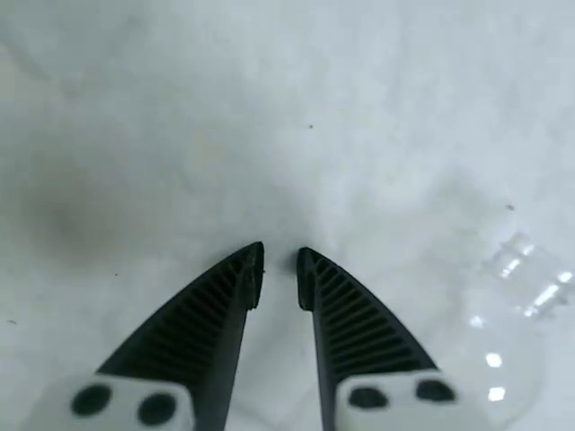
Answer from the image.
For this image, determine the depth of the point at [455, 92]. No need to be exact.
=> Estimated at 0.12 meters.
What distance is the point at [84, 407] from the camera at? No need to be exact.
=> Roughly 0.07 meters from the viewpoint.
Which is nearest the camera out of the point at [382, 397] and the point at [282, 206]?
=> the point at [382, 397]
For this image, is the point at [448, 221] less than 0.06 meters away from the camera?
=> no
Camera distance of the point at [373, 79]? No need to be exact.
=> That's 0.11 meters.
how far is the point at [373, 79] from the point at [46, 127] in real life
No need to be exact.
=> About 0.09 meters.
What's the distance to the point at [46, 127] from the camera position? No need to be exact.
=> About 0.12 meters.
